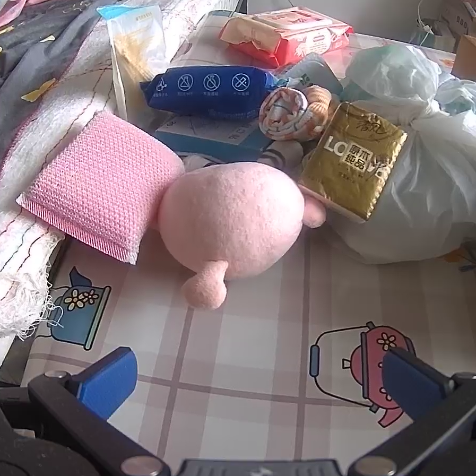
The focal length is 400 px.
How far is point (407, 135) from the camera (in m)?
0.283
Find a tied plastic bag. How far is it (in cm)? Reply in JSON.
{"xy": [458, 183], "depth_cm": 26.0}
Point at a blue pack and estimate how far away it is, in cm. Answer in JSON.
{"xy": [211, 88], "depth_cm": 31.6}
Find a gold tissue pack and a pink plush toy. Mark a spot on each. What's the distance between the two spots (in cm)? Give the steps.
Gold tissue pack: at (354, 159), depth ~ 26.4 cm
Pink plush toy: at (234, 226), depth ~ 23.6 cm
Gap across the image ~ 9.5 cm
Depth gap = 26.4 - 23.6 = 2.8 cm
Total distance = sqrt(gap across the image**2 + depth gap**2) = sqrt(9.5**2 + 2.8**2) = 9.9 cm
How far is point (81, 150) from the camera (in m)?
0.250
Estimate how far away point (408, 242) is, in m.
0.281
